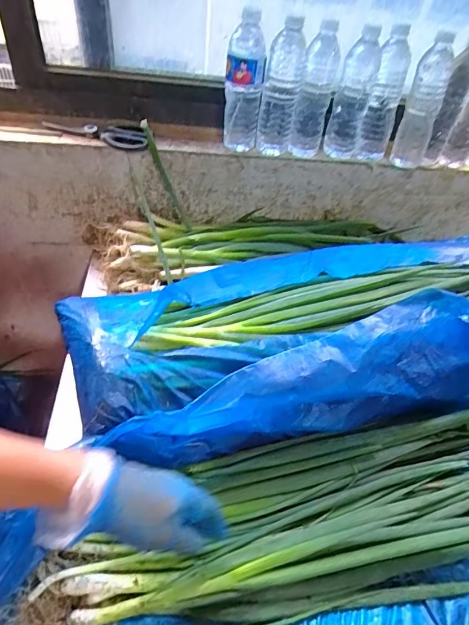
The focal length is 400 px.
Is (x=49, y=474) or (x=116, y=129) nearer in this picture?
(x=49, y=474)

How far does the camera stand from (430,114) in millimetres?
738

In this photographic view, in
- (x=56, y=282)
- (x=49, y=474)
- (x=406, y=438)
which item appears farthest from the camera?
(x=56, y=282)

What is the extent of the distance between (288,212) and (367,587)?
67.6 cm

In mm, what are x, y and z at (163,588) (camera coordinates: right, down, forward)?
(-73, 283, 408)

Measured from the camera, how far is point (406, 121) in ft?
2.546

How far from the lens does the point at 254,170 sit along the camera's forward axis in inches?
31.42

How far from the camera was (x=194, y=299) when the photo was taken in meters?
0.536

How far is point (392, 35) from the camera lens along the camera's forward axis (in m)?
0.688

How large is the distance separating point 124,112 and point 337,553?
811 mm

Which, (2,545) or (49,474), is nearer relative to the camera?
(49,474)

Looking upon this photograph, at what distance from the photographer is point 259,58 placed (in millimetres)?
674

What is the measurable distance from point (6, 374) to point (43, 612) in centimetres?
89.3

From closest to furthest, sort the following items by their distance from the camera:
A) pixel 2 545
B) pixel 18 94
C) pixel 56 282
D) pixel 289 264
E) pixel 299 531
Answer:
pixel 2 545, pixel 299 531, pixel 289 264, pixel 18 94, pixel 56 282

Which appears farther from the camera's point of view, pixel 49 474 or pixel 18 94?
pixel 18 94

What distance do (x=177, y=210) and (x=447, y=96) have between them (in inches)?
21.69

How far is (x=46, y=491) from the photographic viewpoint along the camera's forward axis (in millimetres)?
297

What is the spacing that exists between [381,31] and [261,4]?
0.219 metres

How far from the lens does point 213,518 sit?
0.367 m

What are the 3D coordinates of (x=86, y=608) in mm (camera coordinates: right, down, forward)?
(-149, 299, 401)

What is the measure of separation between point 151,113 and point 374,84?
421 millimetres

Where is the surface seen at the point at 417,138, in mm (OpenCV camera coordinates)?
(359, -341, 778)

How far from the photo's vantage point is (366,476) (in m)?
0.507
